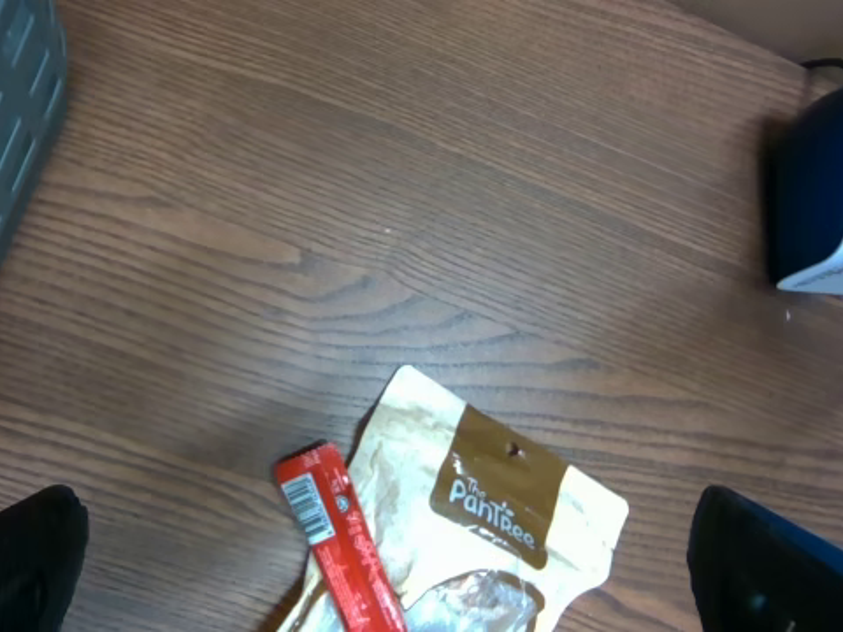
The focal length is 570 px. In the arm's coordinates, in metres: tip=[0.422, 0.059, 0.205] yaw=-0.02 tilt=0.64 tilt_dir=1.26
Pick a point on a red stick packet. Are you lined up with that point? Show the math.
Red stick packet: at (311, 474)
Going straight down, the gripper lands at: (291, 442)
Gap right in the picture ≈ 0.009 m
Gap up in the picture ≈ -0.015 m
Picture right, in the arm's axes = (cos(yaw), sin(yaw)) = (cos(-0.02), sin(-0.02)) = (1.000, -0.020)
Picture up, in the arm's axes = (-sin(yaw), cos(yaw)) = (0.020, 1.000)
Move = gap right × picture right + gap up × picture up = 0.009 × (1.000, -0.020) + (-0.015) × (0.020, 1.000) = (0.009, -0.015) m
New position = tip + move = (0.422, 0.059) + (0.009, -0.015) = (0.431, 0.044) m
Distance to move = √(0.009² + (-0.015)²) = 0.017 m
Lined up (within 0.02 m)? 0.017 < 0.02, so yes
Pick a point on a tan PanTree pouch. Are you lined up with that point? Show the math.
Tan PanTree pouch: at (494, 524)
Going straight down, the gripper lands at: (291, 442)
Gap right in the picture ≈ 0.100 m
Gap up in the picture ≈ -0.039 m
Picture right, in the arm's axes = (cos(yaw), sin(yaw)) = (cos(-0.02), sin(-0.02)) = (1.000, -0.020)
Picture up, in the arm's axes = (-sin(yaw), cos(yaw)) = (0.020, 1.000)
Move = gap right × picture right + gap up × picture up = 0.100 × (1.000, -0.020) + (-0.039) × (0.020, 1.000) = (0.099, -0.041) m
New position = tip + move = (0.422, 0.059) + (0.099, -0.041) = (0.521, 0.018) m
Distance to move = √(0.099² + (-0.041)²) = 0.107 m
Lined up (within 0.02 m)? 0.107 ≥ 0.02, so no
